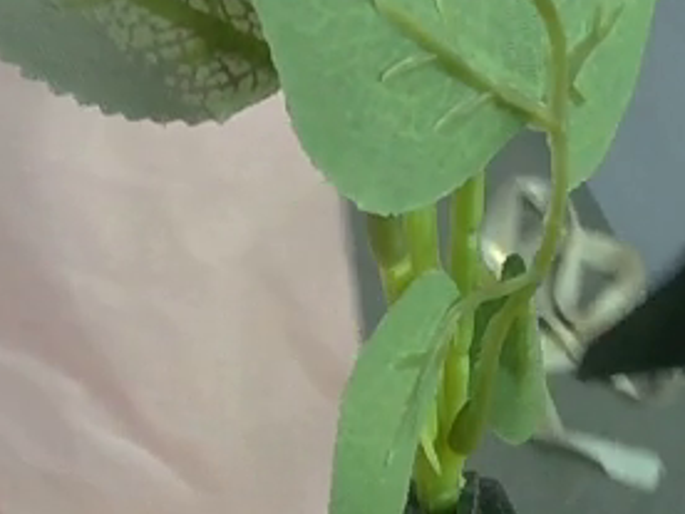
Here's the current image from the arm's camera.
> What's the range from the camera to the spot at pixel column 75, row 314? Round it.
About 0.31 m.
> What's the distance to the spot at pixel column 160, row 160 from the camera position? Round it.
0.30 m, roughly.
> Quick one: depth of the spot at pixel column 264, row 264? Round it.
That's 0.33 m.
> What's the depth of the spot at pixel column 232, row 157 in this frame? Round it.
Roughly 0.31 m.
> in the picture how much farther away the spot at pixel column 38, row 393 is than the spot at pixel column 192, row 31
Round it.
The spot at pixel column 38, row 393 is farther by 0.22 m.
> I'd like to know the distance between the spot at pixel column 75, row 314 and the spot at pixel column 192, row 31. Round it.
0.22 m or so.
